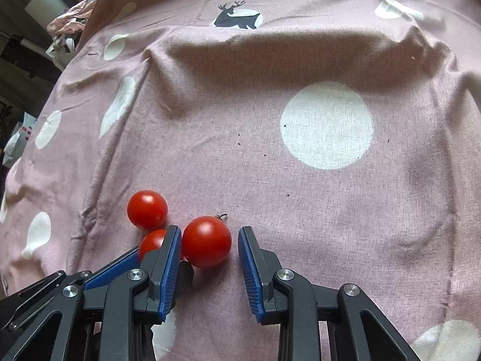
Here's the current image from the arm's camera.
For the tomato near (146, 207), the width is 3 cm.
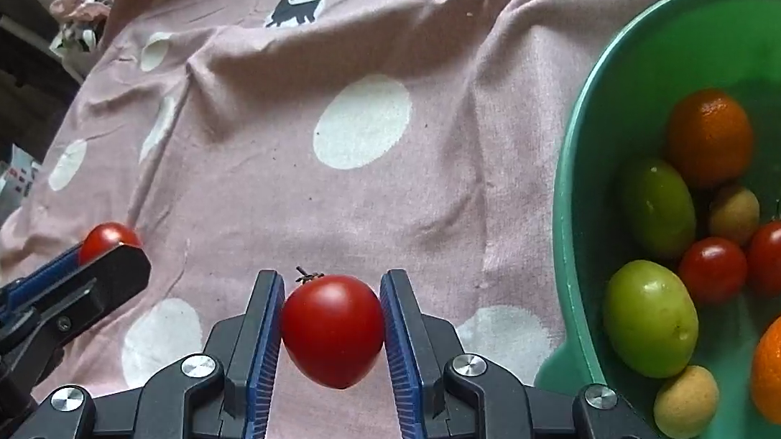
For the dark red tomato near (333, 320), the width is 3 cm.
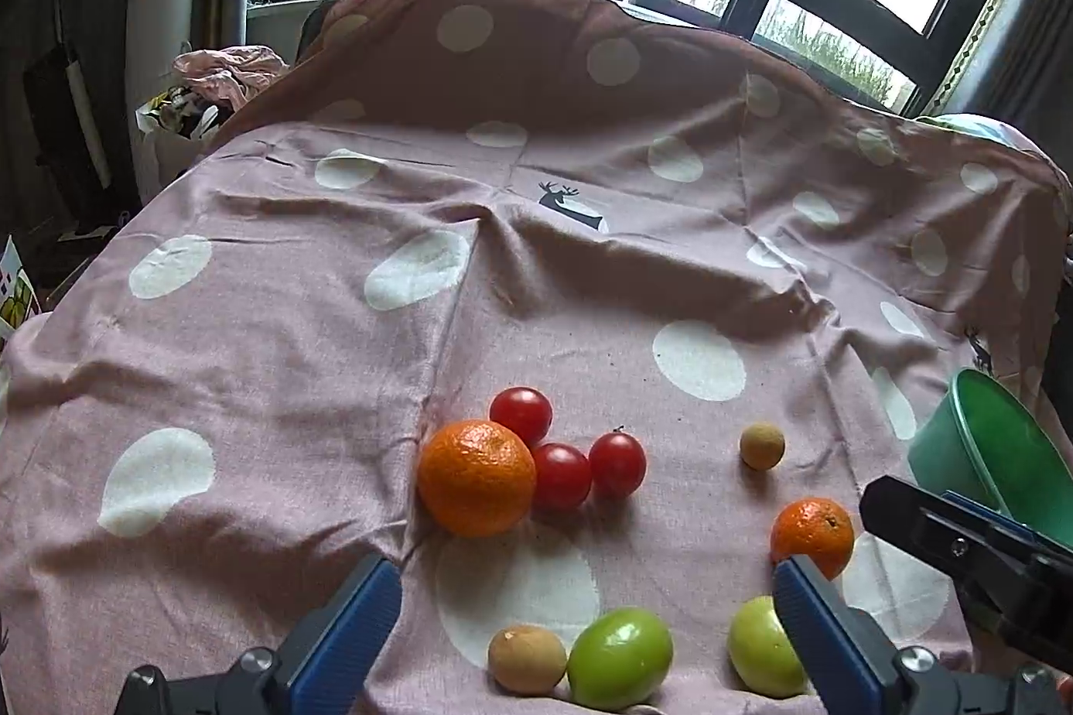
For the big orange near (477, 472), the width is 4 cm.
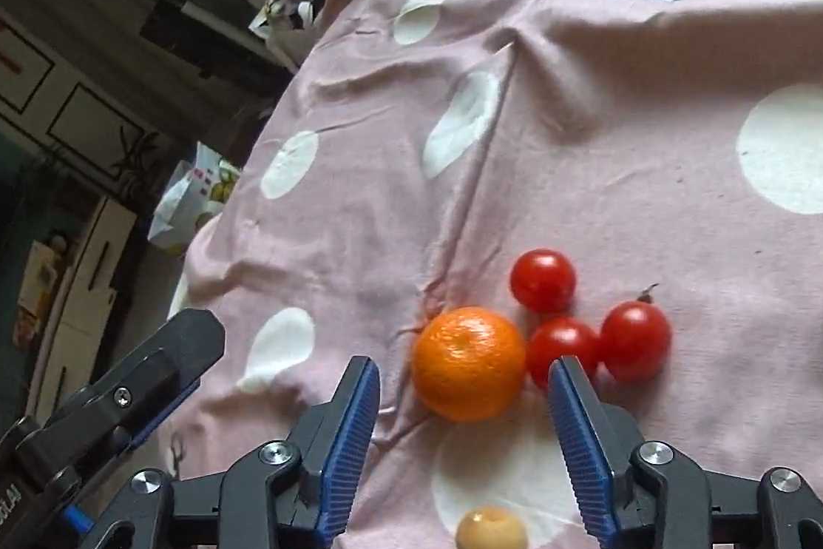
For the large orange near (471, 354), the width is 4 cm.
